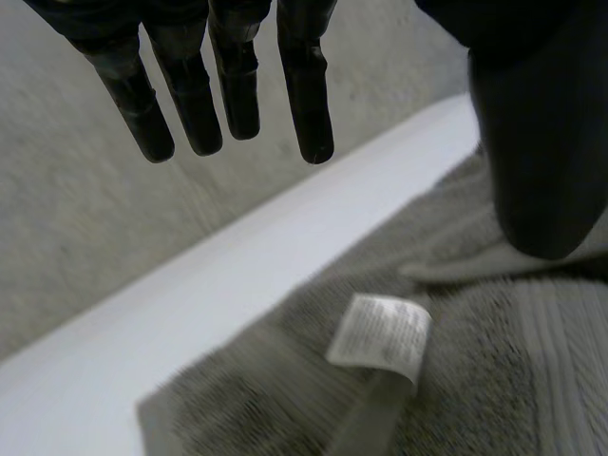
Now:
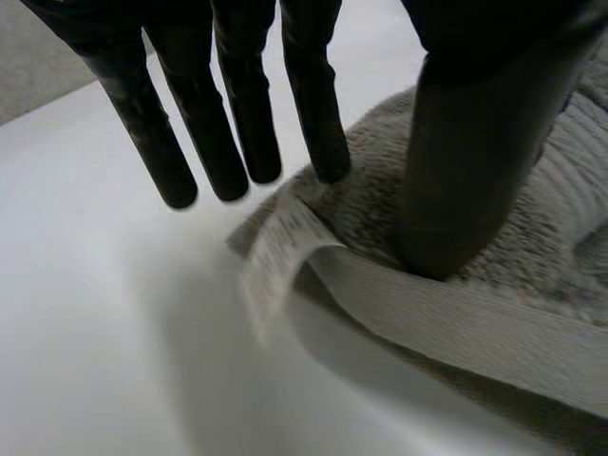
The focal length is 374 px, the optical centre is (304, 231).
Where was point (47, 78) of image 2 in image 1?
[100, 272]
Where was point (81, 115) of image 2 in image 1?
[118, 308]
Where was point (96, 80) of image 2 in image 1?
[143, 268]
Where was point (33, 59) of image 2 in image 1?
[90, 258]
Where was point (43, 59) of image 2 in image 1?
[98, 256]
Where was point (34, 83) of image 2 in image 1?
[89, 278]
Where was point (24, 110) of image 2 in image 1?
[76, 304]
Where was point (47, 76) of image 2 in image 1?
[101, 270]
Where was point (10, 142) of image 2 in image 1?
[51, 342]
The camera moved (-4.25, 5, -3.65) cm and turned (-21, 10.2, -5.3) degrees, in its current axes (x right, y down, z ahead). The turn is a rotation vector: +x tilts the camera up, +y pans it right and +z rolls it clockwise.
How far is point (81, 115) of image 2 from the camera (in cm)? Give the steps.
Match in image 1: (118, 308)
Lens distortion: small
With the camera's turn undone = (118, 308) rotated by (21, -10.2, 5.3) degrees = (25, 147)
Shift in x = 25 - 81 = -56 px
Pixels from centre = 25 - 304 = -279 px
Depth = (focal length * move right - pixels from centre * move ahead) / shift = (374 * (-4.25) - (-279) * (-3.65)) / (-56) = (-1589.5 - 1018.35) / (-56) = -2607.85 / (-56) = 46.6 cm
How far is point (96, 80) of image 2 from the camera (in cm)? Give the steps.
Match in image 1: (143, 268)
Lens distortion: small
With the camera's turn undone = (143, 268) rotated by (21, -10.2, 5.3) degrees = (51, 103)
Shift in x = 51 - 96 = -45 px
Pixels from centre = 51 - 304 = -253 px
Depth = (focal length * move right - pixels from centre * move ahead) / shift = (374 * (-4.25) - (-253) * (-3.65)) / (-45) = (-1589.5 - 923.45) / (-45) = -2512.95 / (-45) = 55.8 cm
